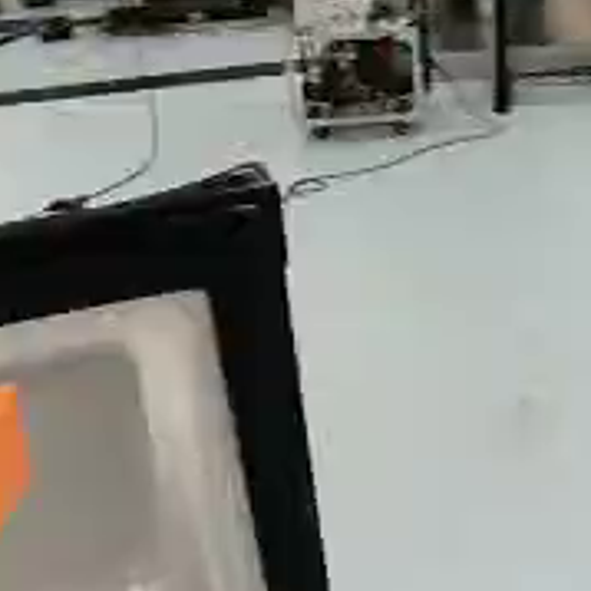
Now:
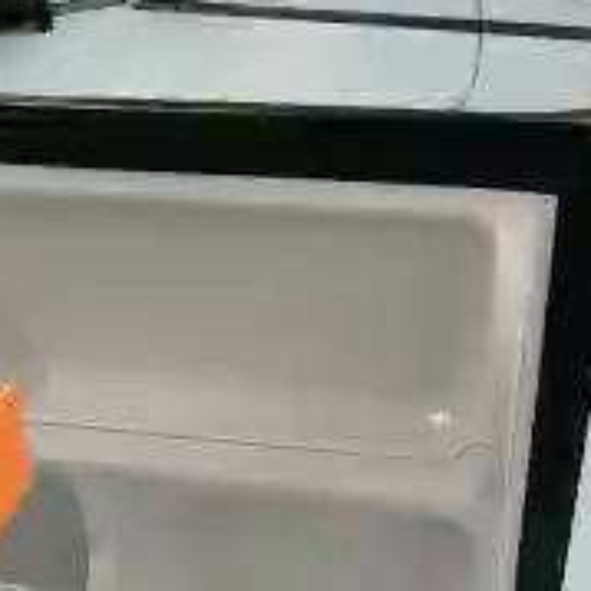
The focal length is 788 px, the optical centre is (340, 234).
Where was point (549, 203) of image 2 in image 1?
[197, 299]
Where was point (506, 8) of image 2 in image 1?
[171, 59]
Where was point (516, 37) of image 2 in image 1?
[188, 87]
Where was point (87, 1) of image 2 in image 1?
out of view
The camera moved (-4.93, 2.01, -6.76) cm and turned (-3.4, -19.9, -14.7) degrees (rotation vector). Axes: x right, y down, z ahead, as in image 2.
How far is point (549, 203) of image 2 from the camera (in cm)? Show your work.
Same point in image 1: (197, 299)
Lens distortion: small
Without the rotation = (197, 299) rotated by (3.4, 19.9, 14.7) degrees = (465, 249)
Disparity in x = 465 - 549 = -84 px
Pixels from centre = 465 - 340 = 125 px
Depth = (focal length · move right - pixels from centre · move ahead) / disparity = (788 · (-4.93) - 125 · (-6.76)) / (-84) = (-3884.84 - (-845)) / (-84) = -3039.84 / (-84) = 36.2 cm
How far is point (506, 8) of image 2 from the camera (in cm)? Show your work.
Same point in image 1: (171, 59)
Lens distortion: small
Without the rotation = (171, 59) rotated by (3.4, 19.9, 14.7) degrees = (501, 8)
Disparity in x = 501 - 506 = -5 px, too small to triangulate
Depth ≈ 505.7 cm
